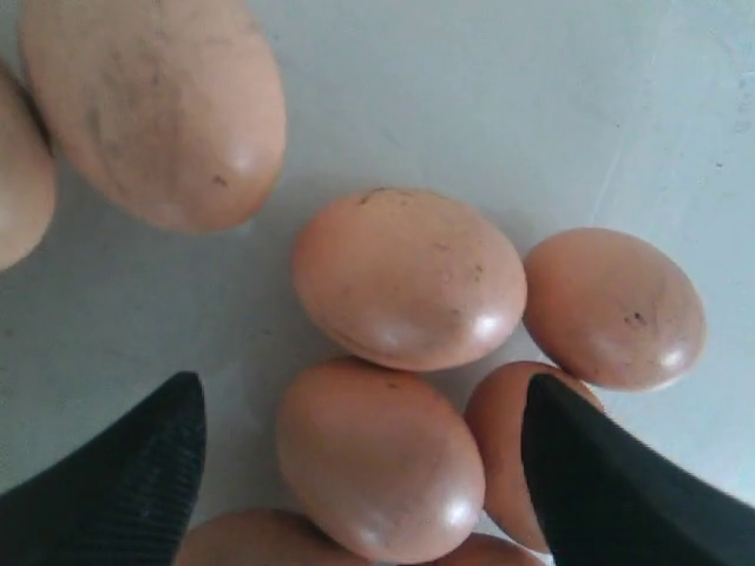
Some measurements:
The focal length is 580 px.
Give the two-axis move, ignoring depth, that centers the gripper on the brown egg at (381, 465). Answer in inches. 0.1 inches right, then 0.4 inches down
